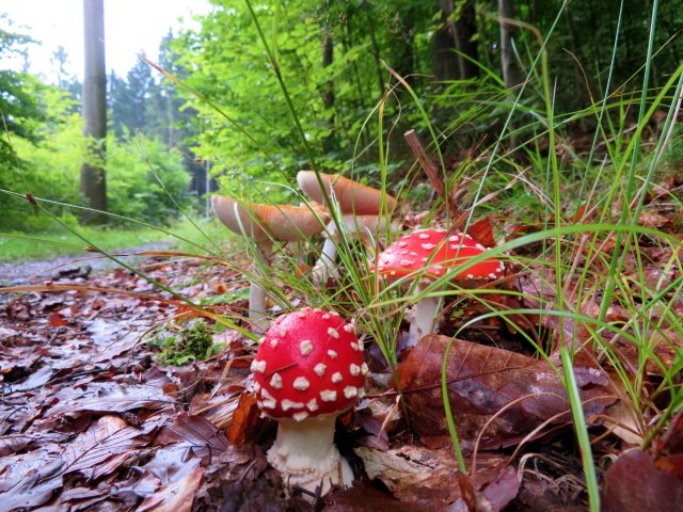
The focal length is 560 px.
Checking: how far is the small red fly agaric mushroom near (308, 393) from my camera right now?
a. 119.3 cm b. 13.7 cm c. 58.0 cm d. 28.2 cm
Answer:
d
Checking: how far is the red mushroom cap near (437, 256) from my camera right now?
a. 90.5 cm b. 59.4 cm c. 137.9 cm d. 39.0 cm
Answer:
d
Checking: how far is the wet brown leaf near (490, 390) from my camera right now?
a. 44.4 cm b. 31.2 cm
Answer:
b
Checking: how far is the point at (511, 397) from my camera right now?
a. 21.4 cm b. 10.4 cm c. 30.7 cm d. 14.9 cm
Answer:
c
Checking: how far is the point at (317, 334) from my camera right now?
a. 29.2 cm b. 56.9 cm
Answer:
a
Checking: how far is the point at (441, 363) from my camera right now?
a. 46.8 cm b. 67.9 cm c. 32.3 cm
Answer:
c
